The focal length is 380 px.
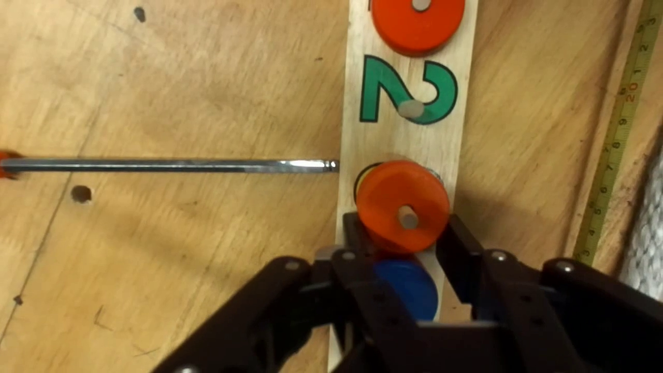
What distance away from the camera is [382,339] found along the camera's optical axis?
0.080 m

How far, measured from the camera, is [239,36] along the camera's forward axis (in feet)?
0.557

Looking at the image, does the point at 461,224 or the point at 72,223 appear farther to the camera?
the point at 72,223

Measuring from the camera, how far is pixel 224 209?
187 millimetres

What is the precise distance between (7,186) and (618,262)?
304mm

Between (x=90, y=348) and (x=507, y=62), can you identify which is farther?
(x=90, y=348)

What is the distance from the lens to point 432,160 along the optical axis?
17.2 centimetres

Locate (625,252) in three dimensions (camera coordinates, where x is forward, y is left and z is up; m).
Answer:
(0.188, -0.145, -0.032)

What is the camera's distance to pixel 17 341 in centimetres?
20.2

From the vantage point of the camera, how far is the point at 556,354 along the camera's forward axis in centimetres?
7.5

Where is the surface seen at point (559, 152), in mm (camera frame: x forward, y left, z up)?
(181, -107, 17)

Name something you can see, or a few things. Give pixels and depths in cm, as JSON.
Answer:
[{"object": "blue disc", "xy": [412, 289], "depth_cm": 15.3}, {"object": "screwdriver", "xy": [181, 165], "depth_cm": 17.6}, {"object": "orange disc", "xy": [386, 191], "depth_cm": 15.1}]

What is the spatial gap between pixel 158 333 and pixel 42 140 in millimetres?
111

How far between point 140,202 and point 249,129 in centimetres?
6.5

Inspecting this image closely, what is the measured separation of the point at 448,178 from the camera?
0.573 feet

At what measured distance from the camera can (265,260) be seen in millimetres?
192

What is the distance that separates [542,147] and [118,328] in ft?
0.763
